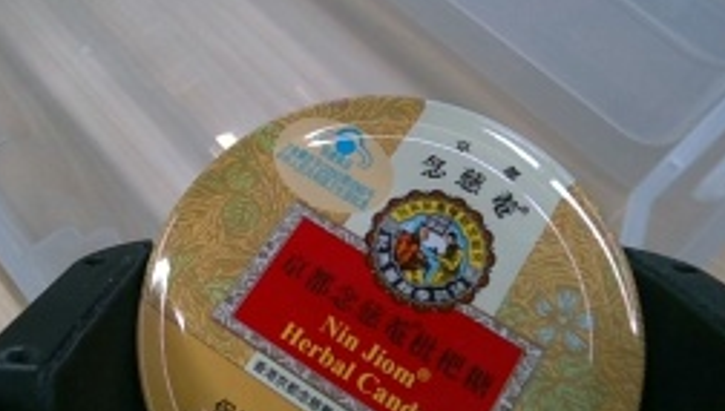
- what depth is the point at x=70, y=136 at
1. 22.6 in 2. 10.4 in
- 2
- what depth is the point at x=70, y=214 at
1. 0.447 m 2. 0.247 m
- 2
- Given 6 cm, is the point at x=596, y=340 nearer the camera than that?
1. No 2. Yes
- 1
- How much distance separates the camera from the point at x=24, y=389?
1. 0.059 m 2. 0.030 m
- 1
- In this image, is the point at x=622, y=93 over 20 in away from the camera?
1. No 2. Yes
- 1
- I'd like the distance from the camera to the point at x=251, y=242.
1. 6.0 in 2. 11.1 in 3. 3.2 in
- 3
